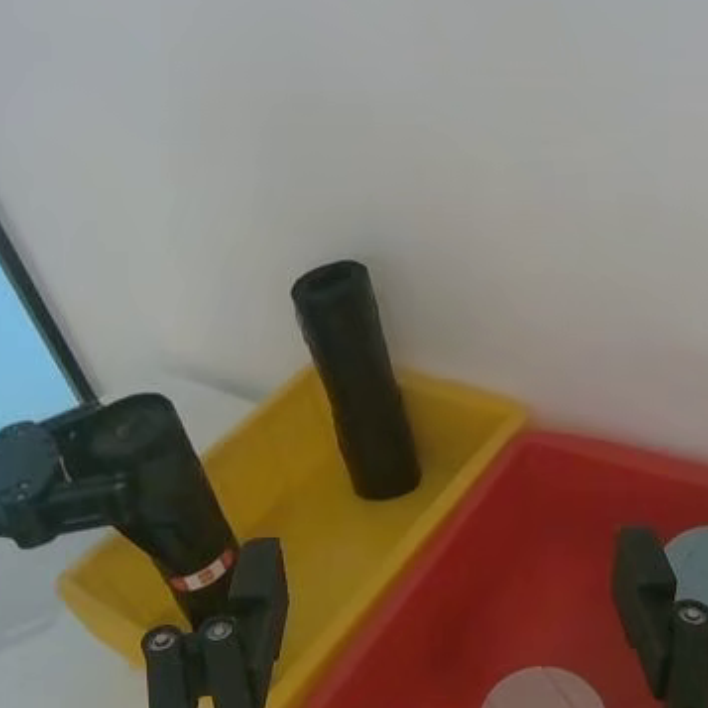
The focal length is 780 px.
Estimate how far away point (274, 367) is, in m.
0.626
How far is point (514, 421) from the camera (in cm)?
46.2
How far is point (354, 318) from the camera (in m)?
0.440
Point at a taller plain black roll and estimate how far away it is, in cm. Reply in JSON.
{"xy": [332, 296], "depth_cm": 43.3}
